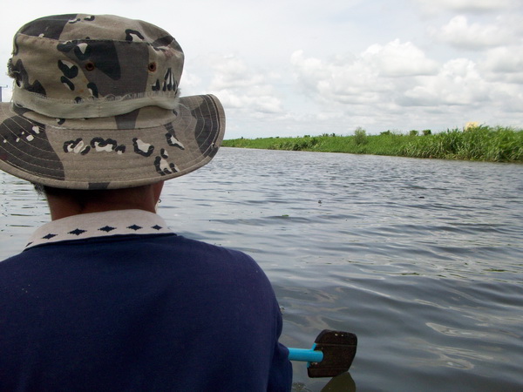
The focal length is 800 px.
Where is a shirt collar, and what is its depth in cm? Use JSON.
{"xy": [98, 226], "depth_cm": 92.2}
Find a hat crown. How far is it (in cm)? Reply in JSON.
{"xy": [93, 66], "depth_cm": 100.0}
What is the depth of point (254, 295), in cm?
95.4
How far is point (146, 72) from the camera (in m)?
1.024
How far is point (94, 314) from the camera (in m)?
0.888
